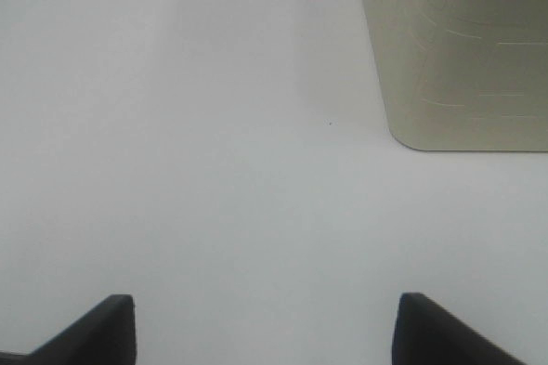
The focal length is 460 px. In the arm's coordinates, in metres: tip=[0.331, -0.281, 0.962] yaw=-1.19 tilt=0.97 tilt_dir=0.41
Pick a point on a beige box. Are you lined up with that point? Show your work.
Beige box: pixel (467, 73)
Where the gripper would land if it went straight down: below the picture
Gap right in the picture: about 0.144 m
Gap up in the picture: about 0.222 m
Picture right, in the arm's axes = (cos(yaw), sin(yaw)) = (cos(-1.19), sin(-1.19)) = (0.372, -0.928)
Picture up, in the arm's axes = (-sin(yaw), cos(yaw)) = (0.928, 0.372)
Move = gap right * picture right + gap up * picture up = 0.144 * (0.372, -0.928) + 0.222 * (0.928, 0.372) = (0.260, -0.051) m
Goal = tip + move = (0.331, -0.281) + (0.260, -0.051) = (0.591, -0.332) m
Length of the move = sqrt(0.260^2 + (-0.051)^2) = 0.265 m
Lined up (within 0.02 m)? 0.265 >= 0.02, so no
